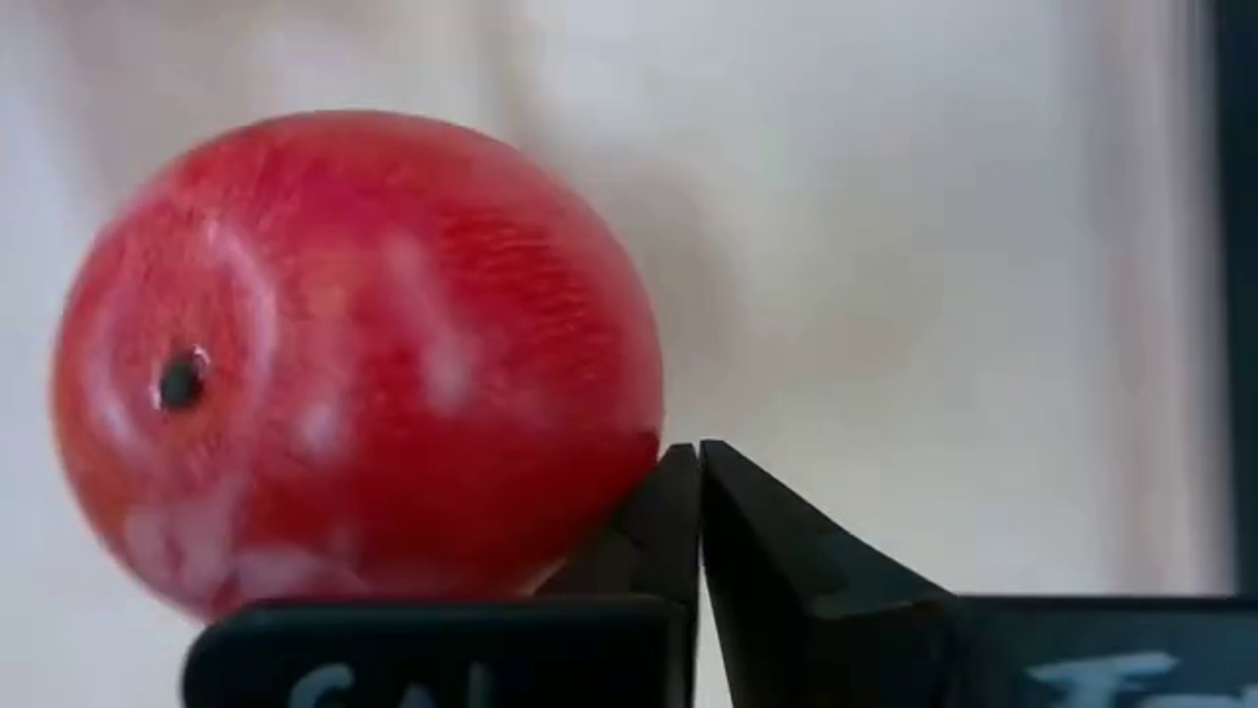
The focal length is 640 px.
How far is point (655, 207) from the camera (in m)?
0.14
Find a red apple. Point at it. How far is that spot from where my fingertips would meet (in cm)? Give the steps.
Where the fingertips would meet: pixel (694, 471), depth ≈ 11.0 cm
Red apple: pixel (360, 410), depth ≈ 7.5 cm
Forward = object depth - fingertip depth = 7.5 - 11.0 = -3.5 cm
Right of the fingertips ≈ -4.2 cm
Down from the fingertips ≈ -1.3 cm
Total distance = √(forward² + right² + down²) = √((-3.5)² + (-4.2)² + (-1.3)²) = 5.6 cm
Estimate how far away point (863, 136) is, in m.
0.13
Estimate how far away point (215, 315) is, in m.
0.08
